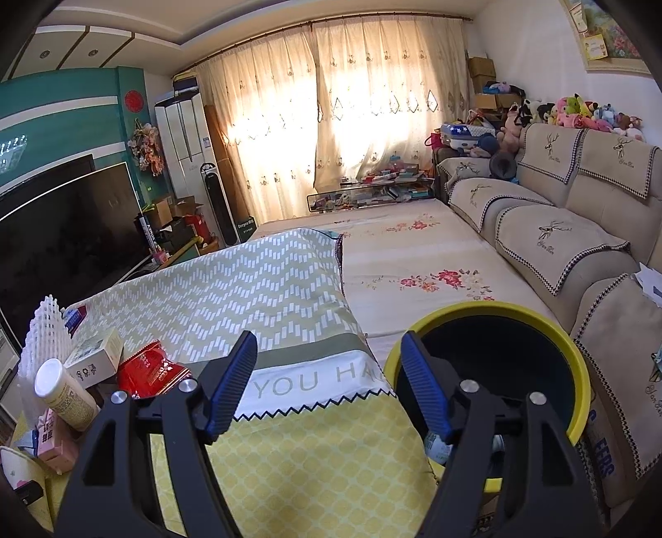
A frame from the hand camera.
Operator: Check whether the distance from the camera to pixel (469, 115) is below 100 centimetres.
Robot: No.
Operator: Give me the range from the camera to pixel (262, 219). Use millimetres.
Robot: About 2982 millimetres.
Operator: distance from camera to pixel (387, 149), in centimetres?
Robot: About 251.4 centimetres.
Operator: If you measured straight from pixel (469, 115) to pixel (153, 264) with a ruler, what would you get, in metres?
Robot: About 3.299 metres.
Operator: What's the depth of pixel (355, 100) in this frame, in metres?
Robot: About 2.262 metres.
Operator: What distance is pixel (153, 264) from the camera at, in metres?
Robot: About 1.662 metres.
